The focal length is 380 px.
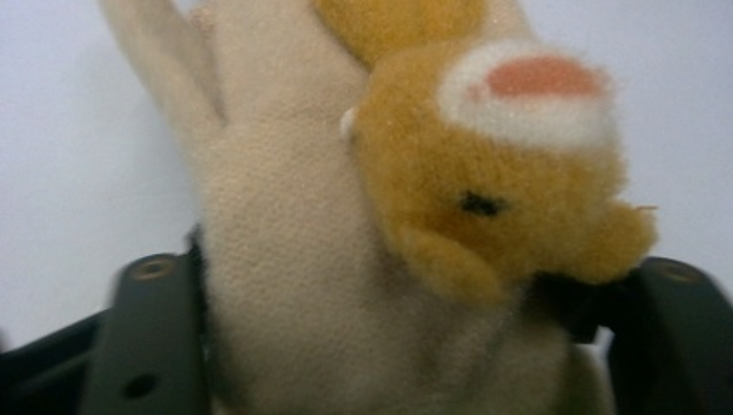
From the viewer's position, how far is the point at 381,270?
0.079 m

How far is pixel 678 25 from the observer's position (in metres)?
0.137

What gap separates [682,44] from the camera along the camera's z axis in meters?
0.134

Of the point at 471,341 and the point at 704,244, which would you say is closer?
the point at 471,341

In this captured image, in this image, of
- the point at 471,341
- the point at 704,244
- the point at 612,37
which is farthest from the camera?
the point at 612,37

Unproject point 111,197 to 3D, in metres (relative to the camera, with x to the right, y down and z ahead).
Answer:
(-0.078, -0.003, 0.115)

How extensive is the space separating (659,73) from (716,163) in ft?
0.118

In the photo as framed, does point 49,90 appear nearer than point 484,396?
No

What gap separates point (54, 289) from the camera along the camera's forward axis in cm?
10.7

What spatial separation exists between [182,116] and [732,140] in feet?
0.552

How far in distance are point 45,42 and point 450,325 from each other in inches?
6.23

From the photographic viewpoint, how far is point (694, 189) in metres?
0.119

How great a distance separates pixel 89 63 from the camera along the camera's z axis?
0.413ft

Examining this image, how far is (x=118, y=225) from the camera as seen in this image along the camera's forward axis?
11.3 centimetres

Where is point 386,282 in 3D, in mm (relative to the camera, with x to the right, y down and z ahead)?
(5, 16, 79)

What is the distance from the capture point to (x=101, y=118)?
0.121m

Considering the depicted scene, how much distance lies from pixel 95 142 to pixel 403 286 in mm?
109
